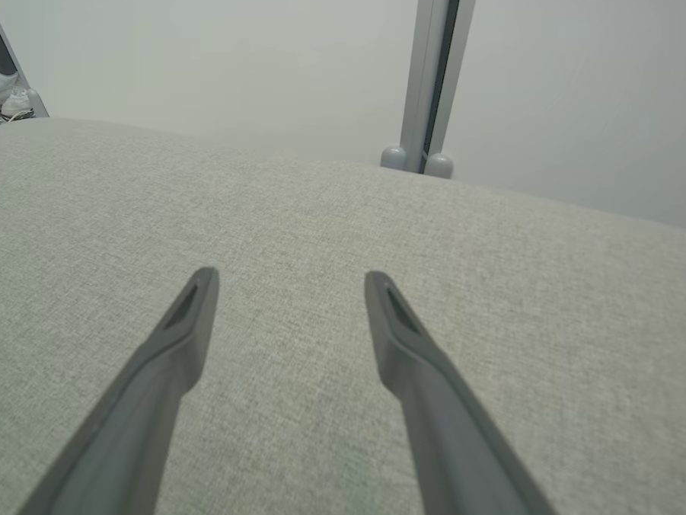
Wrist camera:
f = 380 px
**Tell me whether the spot at pixel <502, 300> is closer to the camera than the pale wall at <610, 89>. (yes/no)**
Yes

**Estimate how far from the lens the grey fabric-covered counter at <282, 211> is. Round it.**
Roughly 0.25 m

**Which one is deeper in the image, the grey upright post at <432, 74> or the spot at pixel <47, 188>?**
The grey upright post at <432, 74>

**Compute the depth of the spot at pixel <524, 343> in camera coordinates. Round it.**
Roughly 0.18 m

**Measure the straight-line distance from the pale wall at <610, 89> to the grey fabric-covered counter at <282, 211>. Round it.**
Roughly 0.44 m

**Guess how far the spot at pixel <642, 158> is from the lens. Round it.**
Roughly 0.49 m

